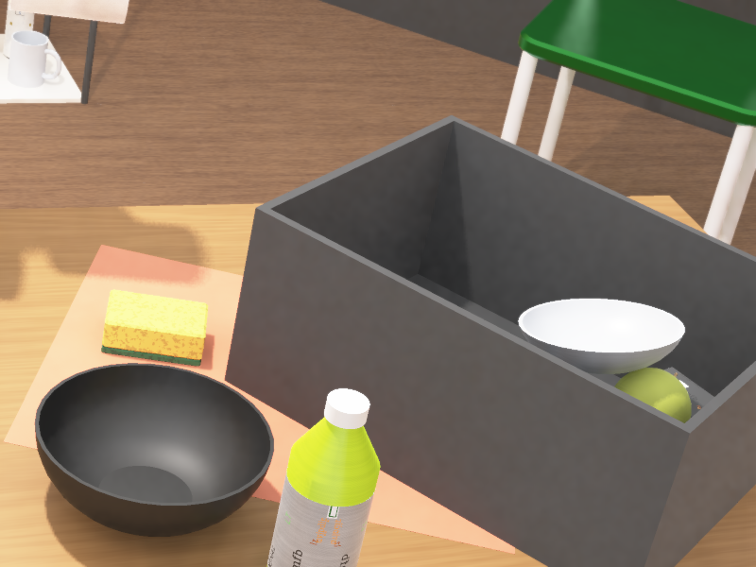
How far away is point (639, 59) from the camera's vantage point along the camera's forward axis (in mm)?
3072

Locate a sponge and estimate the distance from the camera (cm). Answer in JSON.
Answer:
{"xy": [155, 328], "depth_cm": 154.7}

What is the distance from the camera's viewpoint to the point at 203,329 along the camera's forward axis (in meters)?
1.560

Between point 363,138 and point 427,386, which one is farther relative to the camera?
point 363,138

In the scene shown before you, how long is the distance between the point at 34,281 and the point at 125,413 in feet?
0.809

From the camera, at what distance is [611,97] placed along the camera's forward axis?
410.2cm

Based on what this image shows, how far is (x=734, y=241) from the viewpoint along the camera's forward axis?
3.598 m

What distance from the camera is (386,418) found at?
4.813ft

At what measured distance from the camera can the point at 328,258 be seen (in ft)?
4.747

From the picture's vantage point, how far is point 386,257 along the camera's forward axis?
1699mm

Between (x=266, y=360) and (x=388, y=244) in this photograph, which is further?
(x=388, y=244)

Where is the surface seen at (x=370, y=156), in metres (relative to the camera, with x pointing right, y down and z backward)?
(-0.006, -0.111, -1.594)

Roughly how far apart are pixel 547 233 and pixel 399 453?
1.005ft

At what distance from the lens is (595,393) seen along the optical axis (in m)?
1.343

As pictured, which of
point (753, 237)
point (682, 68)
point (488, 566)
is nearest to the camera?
point (488, 566)

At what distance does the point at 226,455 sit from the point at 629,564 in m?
0.323

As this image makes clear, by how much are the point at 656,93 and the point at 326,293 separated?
5.448 ft

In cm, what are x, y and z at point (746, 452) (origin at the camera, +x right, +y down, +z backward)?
(30.1, 13.8, -149.0)
